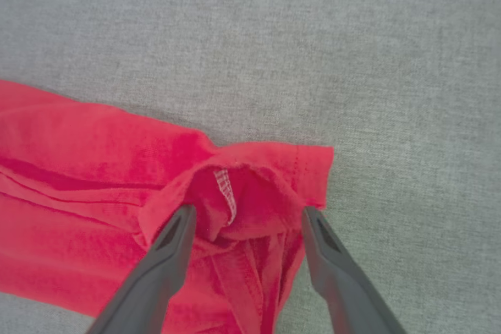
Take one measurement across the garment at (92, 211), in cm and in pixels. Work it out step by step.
True size: about 12.1 cm
Opposite edges: (72, 309), (114, 107)
Size in the image = sqrt((114 - 72)^2 + (309 - 107)^2) = 206 px
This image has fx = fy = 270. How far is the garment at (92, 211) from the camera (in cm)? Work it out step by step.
Distance = focal length * true size / size in the image = 270 * 12.1 / 206 = 15.9 cm
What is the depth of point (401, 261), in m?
0.132
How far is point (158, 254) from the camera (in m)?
0.080
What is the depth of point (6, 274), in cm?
16.6
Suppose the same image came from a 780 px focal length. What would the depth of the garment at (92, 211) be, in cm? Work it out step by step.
Distance = focal length * true size / size in the image = 780 * 12.1 / 206 = 45.8 cm
